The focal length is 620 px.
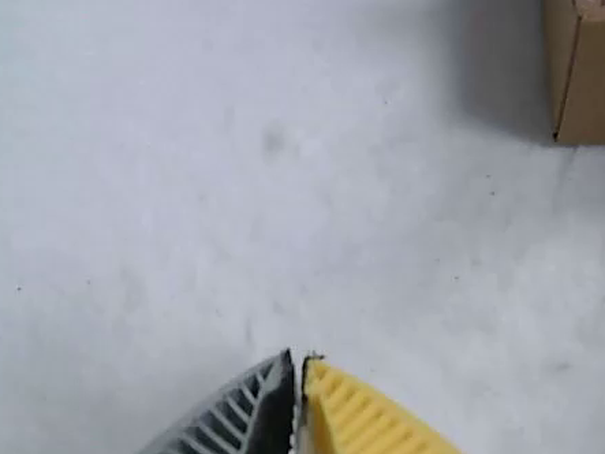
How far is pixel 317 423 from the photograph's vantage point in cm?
12.0

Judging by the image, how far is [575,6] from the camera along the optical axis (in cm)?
17.6

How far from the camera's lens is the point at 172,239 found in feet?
0.753

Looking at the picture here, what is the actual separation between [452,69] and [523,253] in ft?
0.279

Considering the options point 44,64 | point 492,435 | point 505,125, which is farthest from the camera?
point 44,64

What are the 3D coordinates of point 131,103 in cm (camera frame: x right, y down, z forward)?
(-7.2, -5.2, 26.7)

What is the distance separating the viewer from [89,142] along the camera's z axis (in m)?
0.260

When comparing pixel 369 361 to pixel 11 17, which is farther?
pixel 11 17

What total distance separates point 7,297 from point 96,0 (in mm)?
157

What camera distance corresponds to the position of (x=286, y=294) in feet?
0.688

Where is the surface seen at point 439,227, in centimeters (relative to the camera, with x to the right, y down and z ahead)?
(4.7, 0.0, 21.1)

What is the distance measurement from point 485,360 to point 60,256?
15.6cm

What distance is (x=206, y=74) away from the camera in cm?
26.7

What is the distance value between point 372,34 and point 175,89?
3.38 inches

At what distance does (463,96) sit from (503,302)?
0.284 feet

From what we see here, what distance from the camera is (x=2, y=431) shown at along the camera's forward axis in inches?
7.96

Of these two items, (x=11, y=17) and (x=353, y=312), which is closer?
(x=353, y=312)

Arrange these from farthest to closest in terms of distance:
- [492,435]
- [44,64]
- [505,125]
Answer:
[44,64] → [505,125] → [492,435]

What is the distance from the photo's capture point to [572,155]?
0.211 meters

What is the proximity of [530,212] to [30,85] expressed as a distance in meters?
0.221

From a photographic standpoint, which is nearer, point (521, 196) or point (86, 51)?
point (521, 196)

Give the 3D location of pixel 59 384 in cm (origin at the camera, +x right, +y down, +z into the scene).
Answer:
(-8.0, 5.2, 20.6)

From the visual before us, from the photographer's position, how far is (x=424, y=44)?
254 mm
